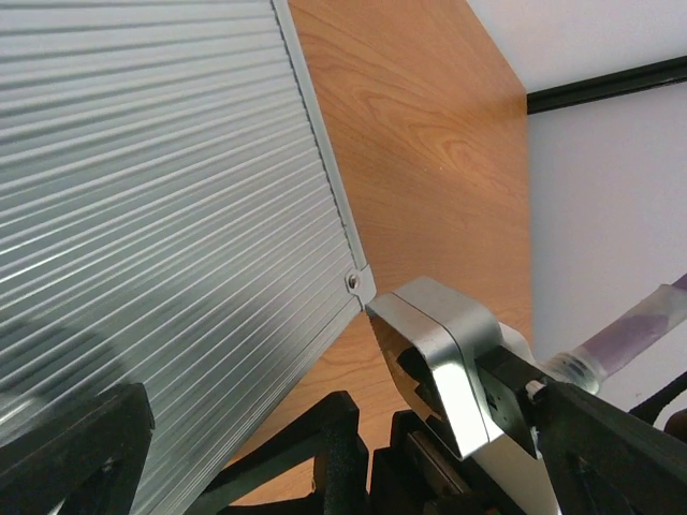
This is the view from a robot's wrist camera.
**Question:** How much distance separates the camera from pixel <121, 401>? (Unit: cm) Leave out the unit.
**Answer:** 8.4

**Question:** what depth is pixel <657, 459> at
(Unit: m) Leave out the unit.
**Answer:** 0.060

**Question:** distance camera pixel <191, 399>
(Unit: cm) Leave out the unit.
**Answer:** 11.7

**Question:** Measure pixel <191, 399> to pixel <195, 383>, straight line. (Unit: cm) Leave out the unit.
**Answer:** 0.4

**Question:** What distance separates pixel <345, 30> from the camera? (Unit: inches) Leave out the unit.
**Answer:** 11.5

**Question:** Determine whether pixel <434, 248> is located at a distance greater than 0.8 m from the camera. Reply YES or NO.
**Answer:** NO

